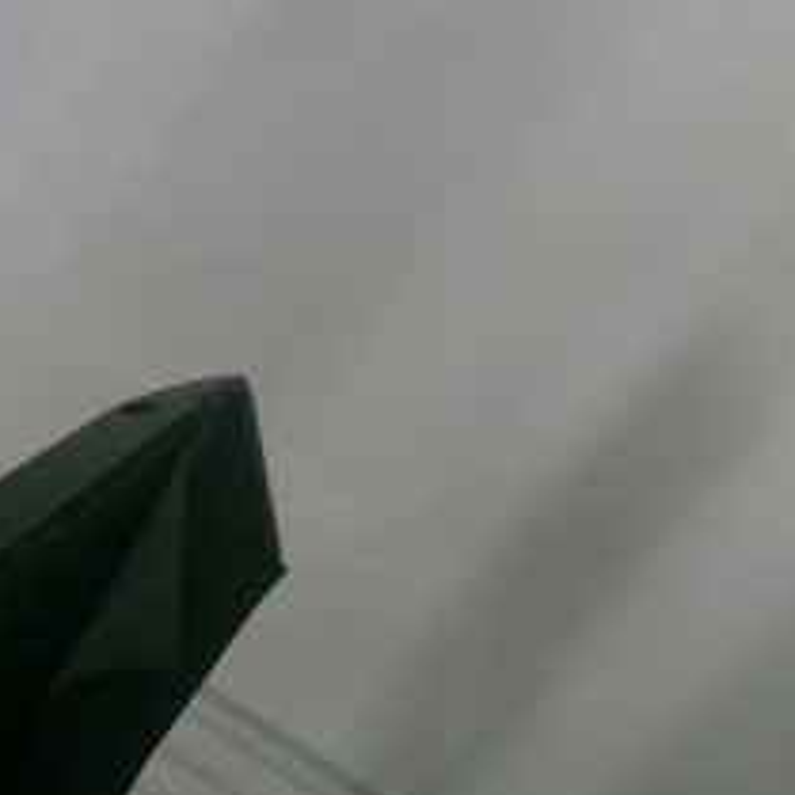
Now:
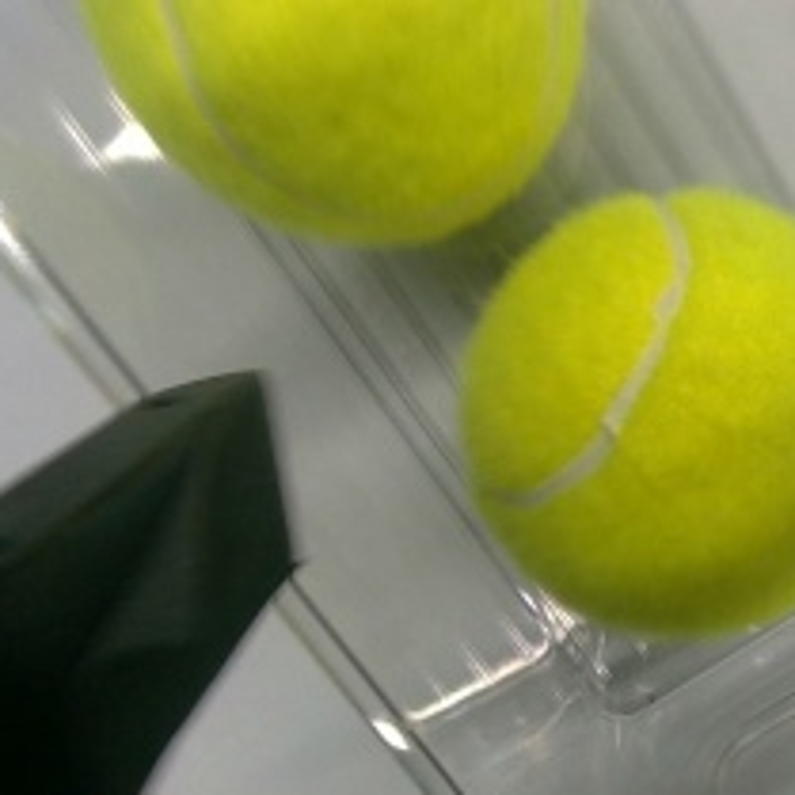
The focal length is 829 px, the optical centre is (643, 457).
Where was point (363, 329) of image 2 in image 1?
out of view
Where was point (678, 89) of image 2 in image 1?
hidden
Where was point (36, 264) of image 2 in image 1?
out of view
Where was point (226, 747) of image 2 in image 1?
out of view
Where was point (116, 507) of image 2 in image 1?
on the gripper
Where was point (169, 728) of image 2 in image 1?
on the gripper
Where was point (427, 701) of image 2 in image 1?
out of view
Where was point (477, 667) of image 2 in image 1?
out of view
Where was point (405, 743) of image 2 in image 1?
out of view
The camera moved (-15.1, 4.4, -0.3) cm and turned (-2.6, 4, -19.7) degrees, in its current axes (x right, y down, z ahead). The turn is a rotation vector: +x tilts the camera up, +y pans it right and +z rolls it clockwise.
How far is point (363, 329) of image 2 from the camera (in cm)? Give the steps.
Match in image 1: out of view, so can't triangulate
Estimated depth: about 16.9 cm
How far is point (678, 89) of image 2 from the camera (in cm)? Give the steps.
Match in image 1: hidden, so can't triangulate
Estimated depth: about 16.2 cm
